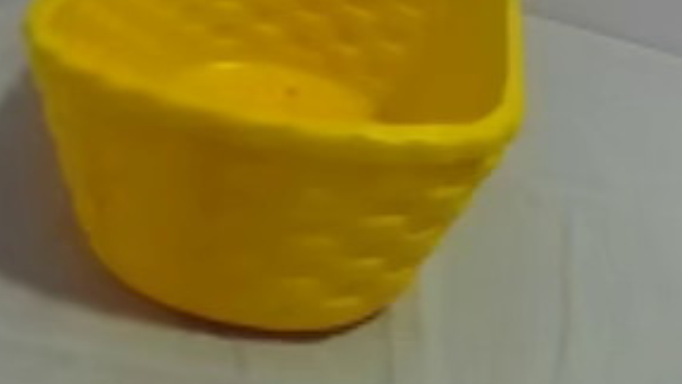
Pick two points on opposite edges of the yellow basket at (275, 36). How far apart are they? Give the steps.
Actual size ≈ 17.9 cm
Edge pixels: (46, 102), (521, 102)
Apparent size = 521 - 46 = 475 px
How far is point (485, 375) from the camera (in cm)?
40.6
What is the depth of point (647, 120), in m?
0.622
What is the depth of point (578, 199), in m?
0.528
